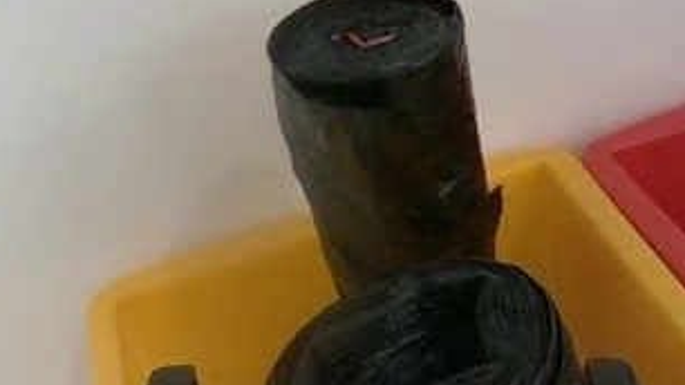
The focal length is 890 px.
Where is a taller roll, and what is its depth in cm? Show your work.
Position in the image: (370, 61)
Endpoints: (291, 154), (473, 116)
Size in pixels = √((473 − 291)² + (154 − 116)²) = 186 px
Physical size ≈ 4.4 cm
Distance from the camera = focal length × physical size ÷ size in pixels = 890 × 4.4 ÷ 186 = 21.1 cm
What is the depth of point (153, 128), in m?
0.289
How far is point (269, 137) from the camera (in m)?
0.302
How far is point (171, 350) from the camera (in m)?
0.318
